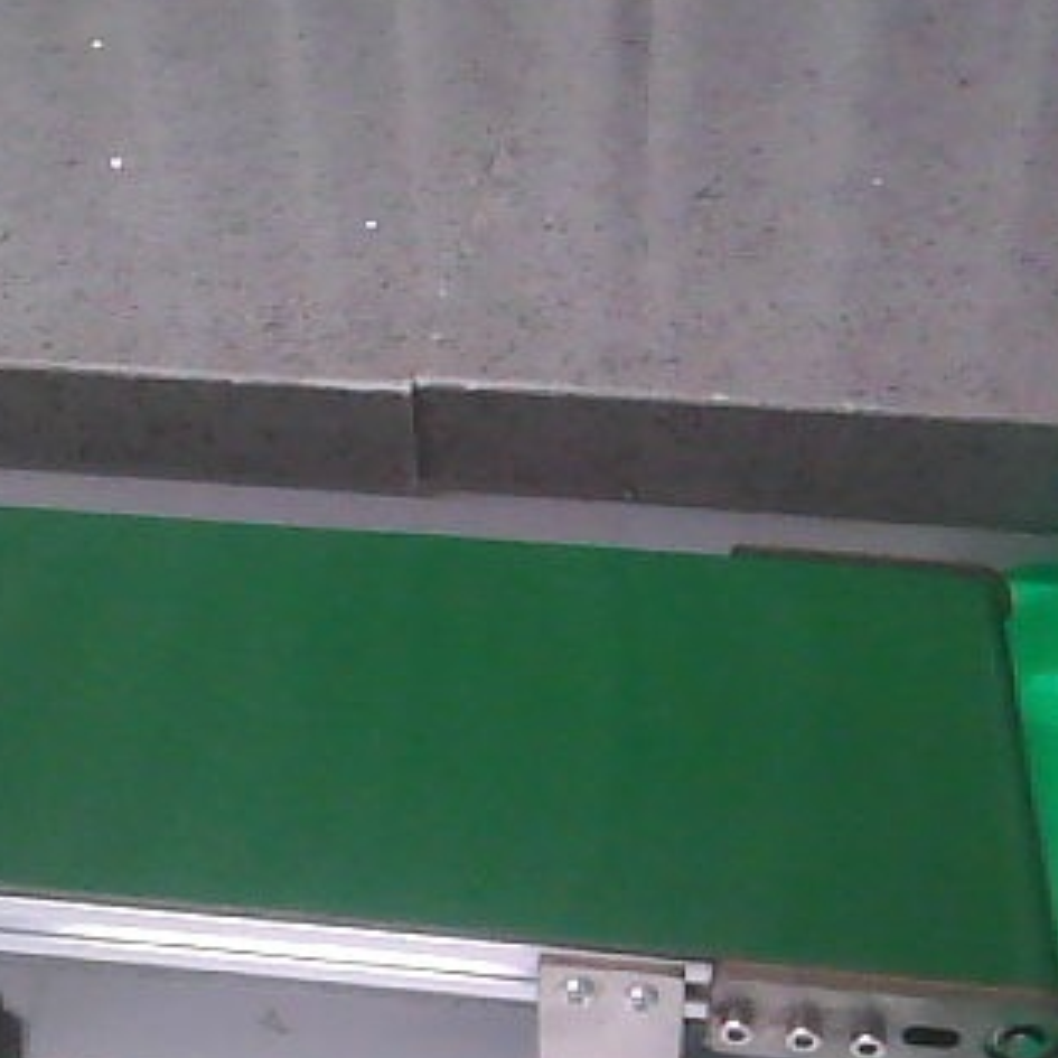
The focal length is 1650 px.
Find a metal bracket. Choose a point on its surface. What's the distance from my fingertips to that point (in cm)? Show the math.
Where the fingertips would meet: at (545, 1036), depth ≈ 11.7 cm
Metal bracket: at (606, 1009), depth ≈ 38.1 cm
Ahead = object depth − fingertip depth = 38.1 − 11.7 = 26.4 cm
Right of the fingertips ≈ 2.1 cm
Down from the fingertips ≈ 6.6 cm
Total distance = √(ahead² + right² + down²) = √(26.4² + 2.1² + 6.6²) = 27.3 cm
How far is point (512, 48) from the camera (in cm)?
76.2
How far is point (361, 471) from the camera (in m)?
0.543
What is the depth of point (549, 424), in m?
0.524
